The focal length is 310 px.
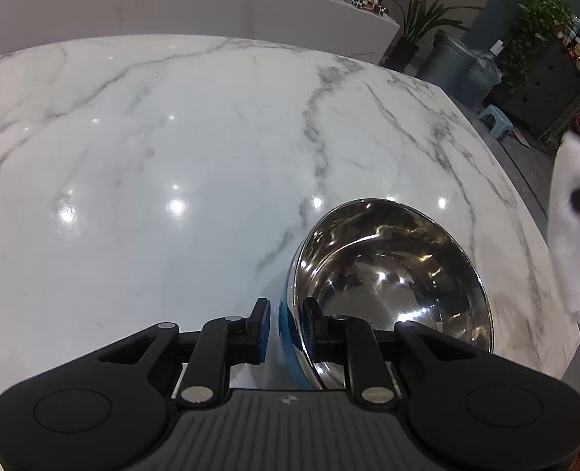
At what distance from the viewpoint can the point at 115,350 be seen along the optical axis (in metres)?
0.075

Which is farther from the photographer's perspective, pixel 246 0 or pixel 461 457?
pixel 246 0

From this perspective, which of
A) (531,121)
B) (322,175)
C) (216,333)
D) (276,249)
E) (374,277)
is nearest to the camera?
(216,333)

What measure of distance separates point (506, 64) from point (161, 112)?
2.539m

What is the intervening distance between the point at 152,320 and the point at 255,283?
70 millimetres

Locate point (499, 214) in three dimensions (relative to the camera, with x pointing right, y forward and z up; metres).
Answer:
(0.299, 0.365, 0.029)

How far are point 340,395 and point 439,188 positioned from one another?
0.330m

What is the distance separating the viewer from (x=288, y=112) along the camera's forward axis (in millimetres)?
303

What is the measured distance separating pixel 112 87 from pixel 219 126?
124 mm

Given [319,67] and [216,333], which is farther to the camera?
[319,67]

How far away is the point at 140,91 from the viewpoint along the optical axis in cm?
25.2

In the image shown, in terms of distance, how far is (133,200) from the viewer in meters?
0.195

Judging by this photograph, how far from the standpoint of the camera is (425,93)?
491 mm

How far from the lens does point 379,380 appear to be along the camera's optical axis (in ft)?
0.216

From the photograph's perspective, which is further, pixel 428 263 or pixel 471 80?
pixel 471 80

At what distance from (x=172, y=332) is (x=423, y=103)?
523mm

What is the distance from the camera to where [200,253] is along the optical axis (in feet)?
0.635

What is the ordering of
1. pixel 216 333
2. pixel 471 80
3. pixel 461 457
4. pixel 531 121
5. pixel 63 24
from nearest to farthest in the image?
1. pixel 461 457
2. pixel 216 333
3. pixel 63 24
4. pixel 471 80
5. pixel 531 121

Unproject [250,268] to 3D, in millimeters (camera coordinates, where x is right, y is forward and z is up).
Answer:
(-26, 200, -22)

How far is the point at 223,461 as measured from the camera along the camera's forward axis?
40 millimetres

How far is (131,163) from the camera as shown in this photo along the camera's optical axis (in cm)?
20.9

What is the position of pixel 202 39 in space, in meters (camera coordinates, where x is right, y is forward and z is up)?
(-0.117, 0.340, 0.263)

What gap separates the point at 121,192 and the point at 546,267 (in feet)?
1.819
